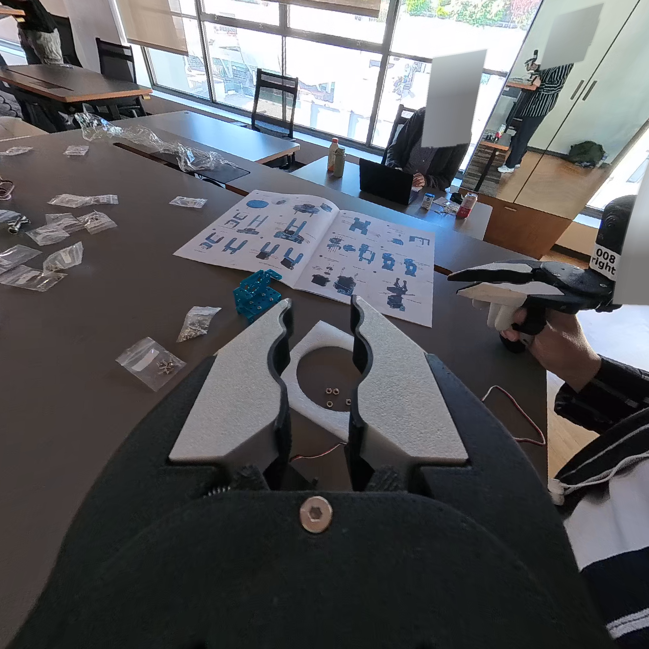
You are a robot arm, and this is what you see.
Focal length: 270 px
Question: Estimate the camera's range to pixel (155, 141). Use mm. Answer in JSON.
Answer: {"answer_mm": 731}

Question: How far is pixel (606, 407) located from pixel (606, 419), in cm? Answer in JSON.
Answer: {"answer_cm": 2}

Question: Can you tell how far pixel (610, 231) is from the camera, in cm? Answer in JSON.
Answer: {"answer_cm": 28}

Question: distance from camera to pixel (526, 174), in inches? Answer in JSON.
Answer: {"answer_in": 89}

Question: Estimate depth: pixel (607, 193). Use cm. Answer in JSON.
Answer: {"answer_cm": 257}

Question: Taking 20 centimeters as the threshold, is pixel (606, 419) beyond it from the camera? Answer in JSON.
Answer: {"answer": true}

